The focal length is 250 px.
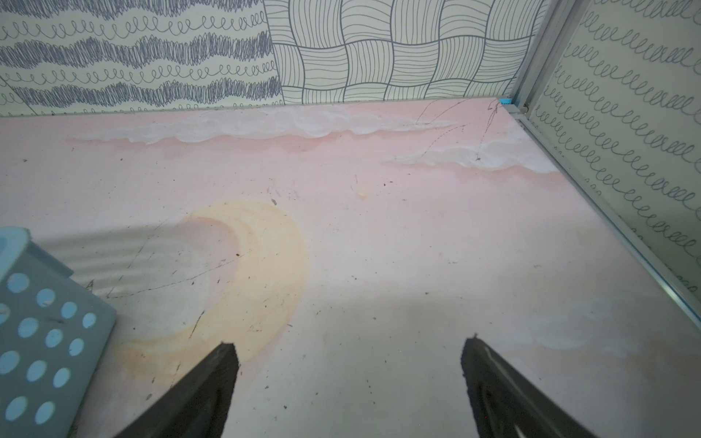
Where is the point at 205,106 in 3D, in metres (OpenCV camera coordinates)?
(-0.229, -0.161, 0.396)

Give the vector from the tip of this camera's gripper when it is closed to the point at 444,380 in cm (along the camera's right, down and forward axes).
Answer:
(6.0, 4.6, 5.7)

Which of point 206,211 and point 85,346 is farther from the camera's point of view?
point 206,211

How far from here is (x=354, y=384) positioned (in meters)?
0.151

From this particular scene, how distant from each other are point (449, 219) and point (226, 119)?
327 millimetres

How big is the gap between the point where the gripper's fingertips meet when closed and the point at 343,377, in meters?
0.074

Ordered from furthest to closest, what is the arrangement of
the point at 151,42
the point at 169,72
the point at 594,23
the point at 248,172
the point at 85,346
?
the point at 169,72
the point at 151,42
the point at 594,23
the point at 248,172
the point at 85,346

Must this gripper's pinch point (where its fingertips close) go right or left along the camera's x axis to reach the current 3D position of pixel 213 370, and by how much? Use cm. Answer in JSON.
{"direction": "left", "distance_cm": 4.3}

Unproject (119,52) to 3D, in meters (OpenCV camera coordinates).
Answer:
(-0.326, -0.216, 0.350)

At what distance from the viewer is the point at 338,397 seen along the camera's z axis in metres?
0.148

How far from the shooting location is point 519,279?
19.2 centimetres

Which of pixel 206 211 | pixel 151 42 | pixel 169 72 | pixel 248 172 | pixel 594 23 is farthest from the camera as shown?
pixel 169 72

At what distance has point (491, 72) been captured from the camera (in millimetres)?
392

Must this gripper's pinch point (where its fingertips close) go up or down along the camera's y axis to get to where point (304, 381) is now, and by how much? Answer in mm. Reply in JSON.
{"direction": "down", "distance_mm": 47}

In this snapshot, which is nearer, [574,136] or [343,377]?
[343,377]

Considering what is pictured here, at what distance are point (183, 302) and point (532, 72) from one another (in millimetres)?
523

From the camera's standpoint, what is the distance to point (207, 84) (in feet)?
1.260

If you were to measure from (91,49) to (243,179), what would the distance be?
315 millimetres

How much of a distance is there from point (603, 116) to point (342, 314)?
386 mm

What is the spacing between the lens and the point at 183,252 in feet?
0.703

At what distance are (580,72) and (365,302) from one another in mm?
406

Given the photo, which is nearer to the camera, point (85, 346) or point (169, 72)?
point (85, 346)

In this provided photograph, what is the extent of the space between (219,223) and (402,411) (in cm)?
20.4

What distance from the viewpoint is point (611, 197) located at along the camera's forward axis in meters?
0.297

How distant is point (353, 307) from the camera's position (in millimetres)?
181

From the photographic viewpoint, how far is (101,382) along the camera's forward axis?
0.153 metres

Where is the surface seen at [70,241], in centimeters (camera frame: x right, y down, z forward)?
(-25.3, 2.4, 22.4)
